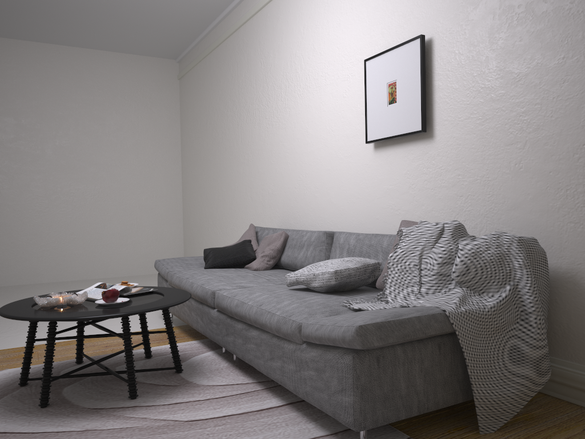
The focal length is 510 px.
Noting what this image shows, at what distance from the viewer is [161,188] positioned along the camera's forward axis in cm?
756

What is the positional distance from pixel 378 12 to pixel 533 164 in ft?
5.38

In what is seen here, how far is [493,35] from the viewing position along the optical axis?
2619 mm

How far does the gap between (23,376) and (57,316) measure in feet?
2.04

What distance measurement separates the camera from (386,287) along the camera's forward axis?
8.00 ft

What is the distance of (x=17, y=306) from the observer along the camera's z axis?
2551 mm

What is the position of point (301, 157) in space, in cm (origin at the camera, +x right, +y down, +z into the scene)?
(-9, -55, 443)

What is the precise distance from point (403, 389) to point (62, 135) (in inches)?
256

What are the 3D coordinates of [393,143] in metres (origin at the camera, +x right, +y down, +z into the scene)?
(0.53, -0.50, 3.34)

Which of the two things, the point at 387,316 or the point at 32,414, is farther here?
the point at 32,414

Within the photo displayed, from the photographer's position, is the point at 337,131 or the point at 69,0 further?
the point at 69,0

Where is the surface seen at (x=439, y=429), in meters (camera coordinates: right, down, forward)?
(0.51, 0.85, 2.04)

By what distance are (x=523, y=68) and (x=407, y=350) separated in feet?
4.97

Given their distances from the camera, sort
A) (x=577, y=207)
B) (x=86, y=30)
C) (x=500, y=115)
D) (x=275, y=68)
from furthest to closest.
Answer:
(x=86, y=30) > (x=275, y=68) > (x=500, y=115) > (x=577, y=207)

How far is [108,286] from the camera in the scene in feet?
9.57

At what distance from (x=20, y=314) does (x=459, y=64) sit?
2.58 meters

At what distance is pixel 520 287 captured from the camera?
215 centimetres

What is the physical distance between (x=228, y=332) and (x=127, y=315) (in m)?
0.66

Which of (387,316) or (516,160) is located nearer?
(387,316)

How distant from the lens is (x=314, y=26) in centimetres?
418

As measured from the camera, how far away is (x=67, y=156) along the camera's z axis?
6932 millimetres

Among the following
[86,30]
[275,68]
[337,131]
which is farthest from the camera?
[86,30]

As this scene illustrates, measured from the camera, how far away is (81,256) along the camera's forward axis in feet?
23.1
